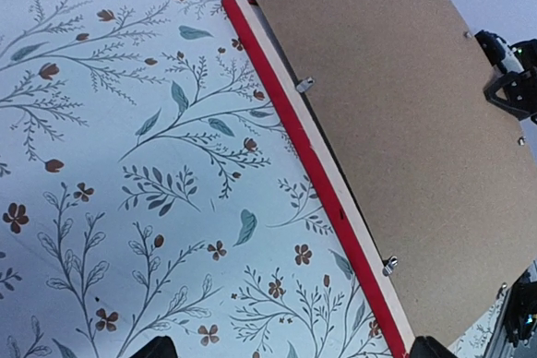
Looking at the wrist camera feed, what's the up/down separation between the small metal clip at pixel (304, 86) and the gripper's pointing line? Measure in cm. Just the number. Positive means up. 6.2
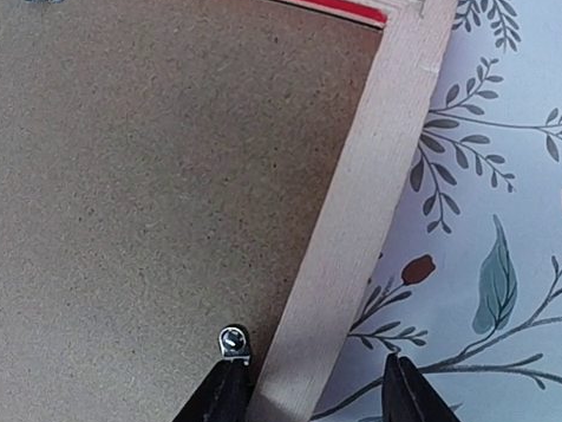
Looking at the wrist camera feed, what's the up/down separation between the small metal clip at pixel (233, 336) and the gripper's pointing line? Measure in cm. Just the number. Count up as positive. 0.3
